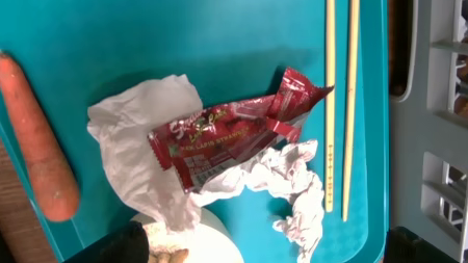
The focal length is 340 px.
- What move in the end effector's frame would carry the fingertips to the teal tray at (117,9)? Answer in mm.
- 107 millimeters to the left / 37 millimeters up / 179 millimeters forward
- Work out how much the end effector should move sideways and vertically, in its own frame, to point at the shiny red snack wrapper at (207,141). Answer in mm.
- 44 millimeters to the left / 52 millimeters down
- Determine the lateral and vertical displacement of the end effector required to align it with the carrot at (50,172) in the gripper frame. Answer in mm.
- 159 millimeters to the left / 70 millimeters down
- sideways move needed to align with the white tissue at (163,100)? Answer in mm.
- 78 millimeters to the left
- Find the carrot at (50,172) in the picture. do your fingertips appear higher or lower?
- lower
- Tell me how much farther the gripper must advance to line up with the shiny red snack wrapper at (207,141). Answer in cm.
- approx. 14.7 centimeters
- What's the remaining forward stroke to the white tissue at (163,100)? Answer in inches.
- approx. 6.5 inches
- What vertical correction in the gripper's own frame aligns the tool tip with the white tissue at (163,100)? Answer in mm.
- 27 millimeters down
